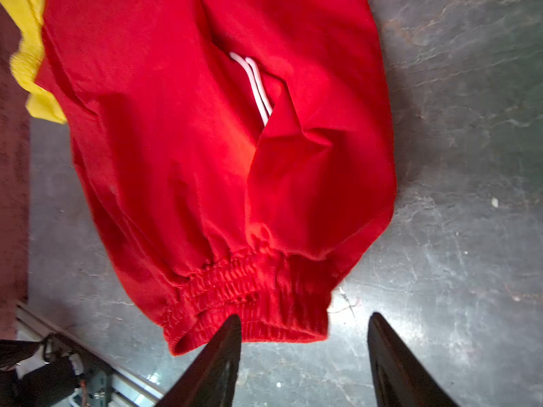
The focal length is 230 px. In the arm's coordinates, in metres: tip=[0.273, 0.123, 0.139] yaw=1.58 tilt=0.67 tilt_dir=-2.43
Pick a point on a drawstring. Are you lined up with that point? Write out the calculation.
Drawstring: pixel (249, 65)
Where the gripper would land if lowered straight down: (363, 261)
Gap right in the image ≈ -0.095 m
Gap up in the image ≈ 0.172 m
Image right, in the arm's axes = (cos(yaw), sin(yaw)) = (cos(1.58), sin(1.58)) = (-0.009, 1.000)
Image up, in the arm's axes = (-sin(yaw), cos(yaw)) = (-1.000, -0.009)
Move = gap right * image right + gap up * image up = -0.095 * (-0.009, 1.000) + 0.172 * (-1.000, -0.009) = (-0.171, -0.097) m
Target = tip + move = (0.273, 0.123) + (-0.171, -0.097) = (0.102, 0.026) m
Length of the move = sqrt((-0.171)^2 + (-0.097)^2) = 0.197 m
Lined up (within 0.02 m)? 0.197 >= 0.02, so no
